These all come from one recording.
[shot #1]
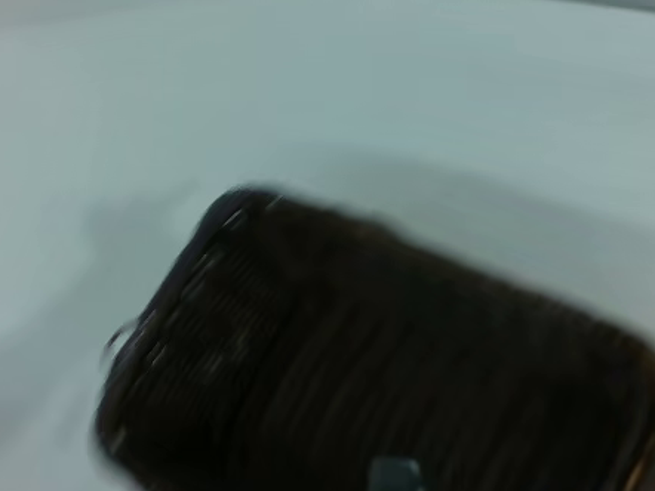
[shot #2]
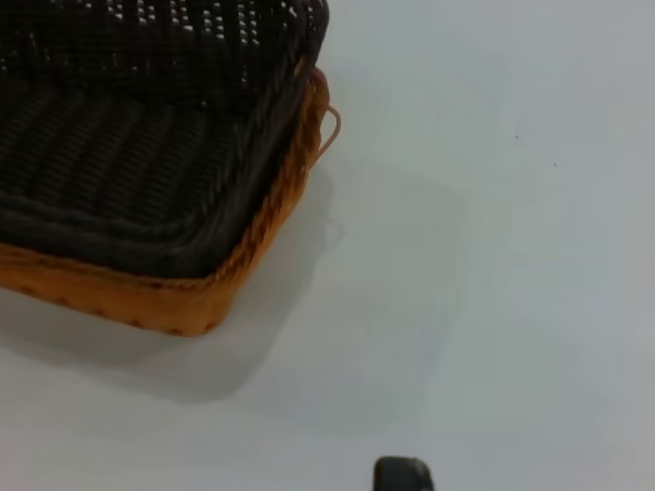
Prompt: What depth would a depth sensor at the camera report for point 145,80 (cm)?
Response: Close to 62.5 cm.

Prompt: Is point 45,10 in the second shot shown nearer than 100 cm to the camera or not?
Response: yes

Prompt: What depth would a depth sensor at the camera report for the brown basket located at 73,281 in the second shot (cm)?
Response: It's about 49.3 cm away.

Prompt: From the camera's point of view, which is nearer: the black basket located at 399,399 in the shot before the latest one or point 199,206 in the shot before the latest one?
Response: The closer one is the black basket located at 399,399 in the shot before the latest one.

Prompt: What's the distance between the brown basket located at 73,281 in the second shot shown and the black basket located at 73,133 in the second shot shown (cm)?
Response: Straight line: 16.7 cm.

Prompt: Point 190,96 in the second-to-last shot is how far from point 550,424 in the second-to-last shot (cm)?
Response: 46.3 cm or so.

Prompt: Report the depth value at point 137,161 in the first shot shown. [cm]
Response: Its depth is about 83.2 cm.

